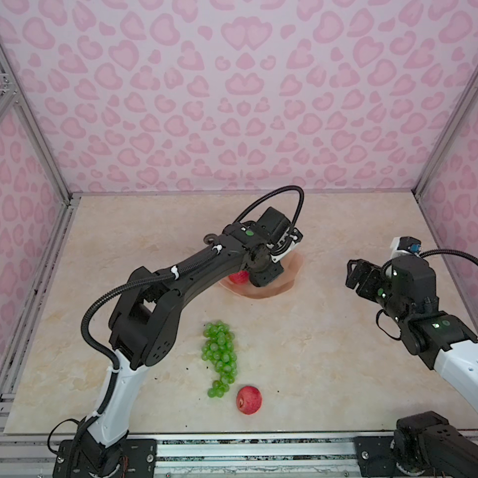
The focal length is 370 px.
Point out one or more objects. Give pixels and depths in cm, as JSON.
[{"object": "green fake grape bunch", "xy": [219, 349], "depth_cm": 85.0}, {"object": "red fake apple", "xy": [249, 401], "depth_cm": 77.7}]
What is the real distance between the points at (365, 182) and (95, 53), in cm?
90.7
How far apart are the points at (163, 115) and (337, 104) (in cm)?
49.1
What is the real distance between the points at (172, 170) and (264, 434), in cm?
79.3
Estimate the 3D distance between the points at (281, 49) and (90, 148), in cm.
62.7
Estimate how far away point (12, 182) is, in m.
0.995
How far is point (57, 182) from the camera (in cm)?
120.3
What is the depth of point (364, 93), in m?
1.009
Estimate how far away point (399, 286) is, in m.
0.629
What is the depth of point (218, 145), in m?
1.131
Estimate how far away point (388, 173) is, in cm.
121.6
